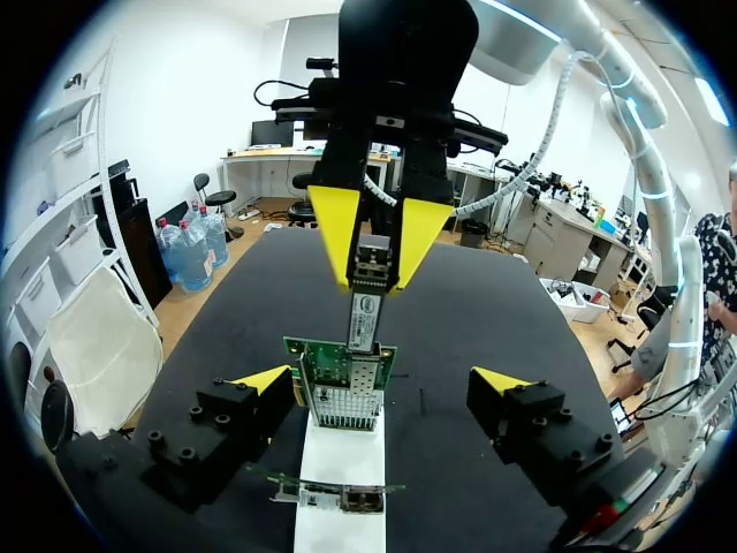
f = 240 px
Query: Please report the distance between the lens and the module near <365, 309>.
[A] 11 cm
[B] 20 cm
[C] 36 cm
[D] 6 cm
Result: A
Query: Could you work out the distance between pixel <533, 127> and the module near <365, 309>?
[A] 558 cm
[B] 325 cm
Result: B
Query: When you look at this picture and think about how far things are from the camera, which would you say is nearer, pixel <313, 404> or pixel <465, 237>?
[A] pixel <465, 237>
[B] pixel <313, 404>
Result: B
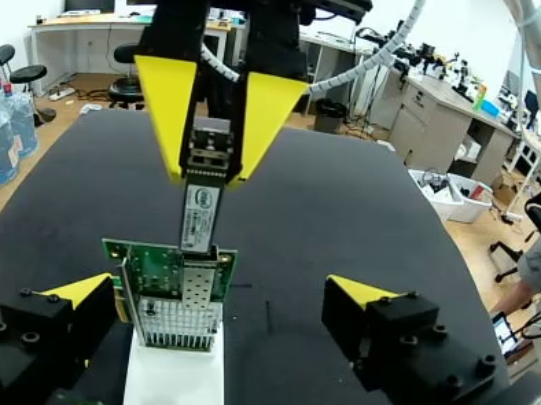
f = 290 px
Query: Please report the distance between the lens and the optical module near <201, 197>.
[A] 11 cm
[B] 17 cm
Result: A
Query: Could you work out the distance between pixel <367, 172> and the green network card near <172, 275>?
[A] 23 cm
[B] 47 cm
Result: B
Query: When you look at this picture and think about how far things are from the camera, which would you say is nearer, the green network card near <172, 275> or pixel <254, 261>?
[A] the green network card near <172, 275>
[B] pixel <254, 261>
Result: A
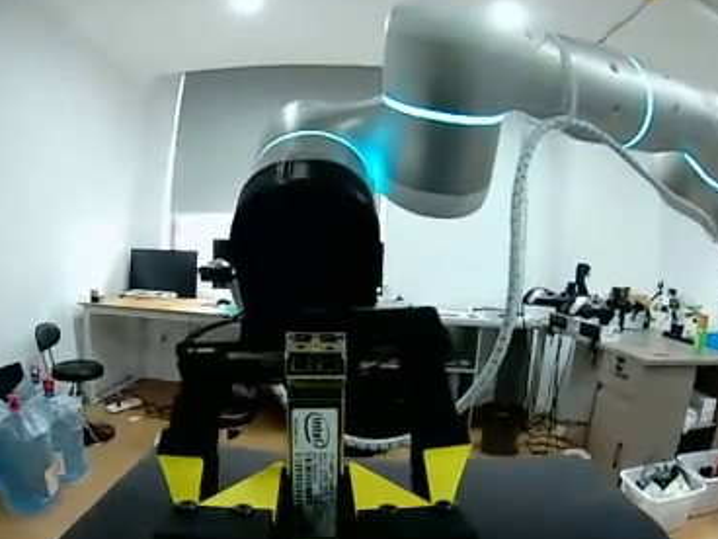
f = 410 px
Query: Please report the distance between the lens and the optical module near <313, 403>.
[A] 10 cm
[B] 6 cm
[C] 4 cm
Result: A
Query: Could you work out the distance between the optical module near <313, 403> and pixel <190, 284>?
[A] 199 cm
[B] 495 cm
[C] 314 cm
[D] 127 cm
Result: C
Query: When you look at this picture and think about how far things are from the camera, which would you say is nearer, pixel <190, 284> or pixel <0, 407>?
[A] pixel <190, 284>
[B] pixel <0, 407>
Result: B
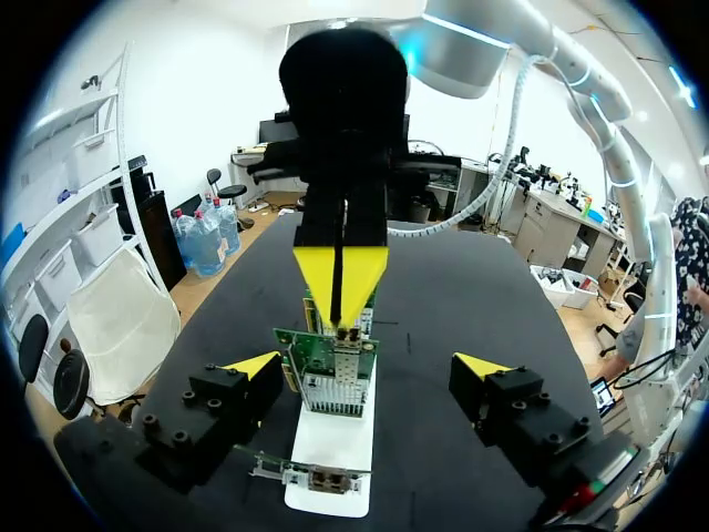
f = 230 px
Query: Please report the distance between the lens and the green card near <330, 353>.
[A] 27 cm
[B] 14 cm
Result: B
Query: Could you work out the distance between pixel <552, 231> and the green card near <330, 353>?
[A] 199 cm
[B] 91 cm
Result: A
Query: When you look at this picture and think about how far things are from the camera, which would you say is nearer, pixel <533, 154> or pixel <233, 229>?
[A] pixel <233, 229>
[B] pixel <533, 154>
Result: A
